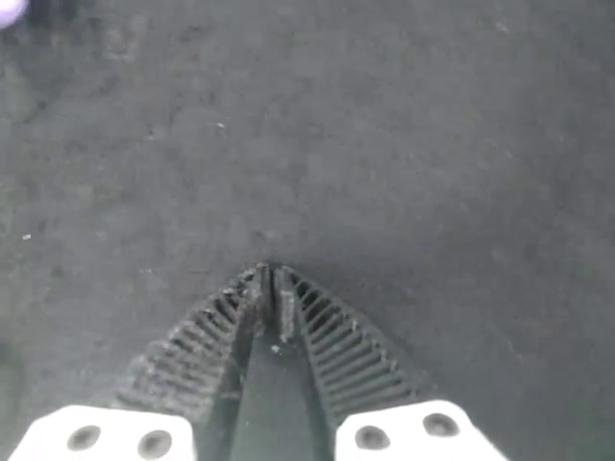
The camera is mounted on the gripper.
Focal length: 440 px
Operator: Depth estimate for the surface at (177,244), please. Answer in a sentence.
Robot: In camera coordinates, the surface at (177,244) has a depth of 5.4 inches.
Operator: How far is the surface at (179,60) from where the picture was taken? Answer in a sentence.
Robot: In camera coordinates, the surface at (179,60) has a depth of 5.2 inches.
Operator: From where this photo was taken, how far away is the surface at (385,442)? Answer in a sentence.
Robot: The camera sees the surface at (385,442) at a depth of 3.0 inches.
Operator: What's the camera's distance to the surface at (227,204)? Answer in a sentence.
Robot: From the viewpoint of this photo, the surface at (227,204) is 5.4 inches away.
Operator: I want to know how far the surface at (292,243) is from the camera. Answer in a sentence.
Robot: The surface at (292,243) appears at a camera distance of 5.4 inches.
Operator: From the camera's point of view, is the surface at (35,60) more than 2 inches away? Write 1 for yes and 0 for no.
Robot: 1
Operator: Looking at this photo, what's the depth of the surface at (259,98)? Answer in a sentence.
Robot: The photo places the surface at (259,98) at a depth of 5.2 inches.
